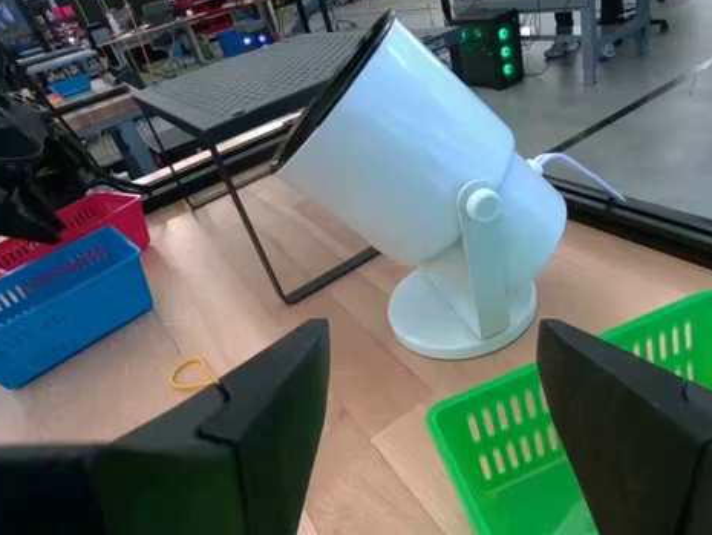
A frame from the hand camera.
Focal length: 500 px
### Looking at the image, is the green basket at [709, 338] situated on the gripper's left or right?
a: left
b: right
b: right

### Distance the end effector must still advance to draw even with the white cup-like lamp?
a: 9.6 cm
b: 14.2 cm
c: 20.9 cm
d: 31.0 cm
b: 14.2 cm

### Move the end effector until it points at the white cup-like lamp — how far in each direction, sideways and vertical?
0.9 cm to the left and 1.9 cm up

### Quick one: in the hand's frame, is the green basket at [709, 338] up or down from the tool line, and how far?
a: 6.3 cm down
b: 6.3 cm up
a: 6.3 cm down

